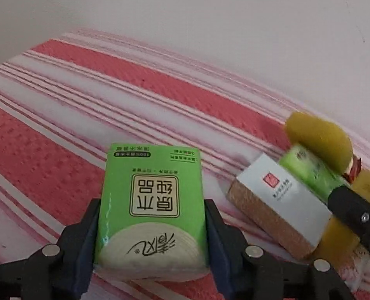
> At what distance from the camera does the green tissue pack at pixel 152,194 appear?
The estimated depth of the green tissue pack at pixel 152,194 from the camera is 105 mm.
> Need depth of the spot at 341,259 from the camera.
The spot at 341,259 lies at roughly 125 mm from the camera.
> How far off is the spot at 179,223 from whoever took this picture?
By my estimate, the spot at 179,223 is 99 mm from the camera.
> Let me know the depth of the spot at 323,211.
The distance from the camera to the spot at 323,211 is 160 mm.
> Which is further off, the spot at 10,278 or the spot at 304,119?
Given the spot at 10,278 and the spot at 304,119, the farther one from the lens is the spot at 304,119.
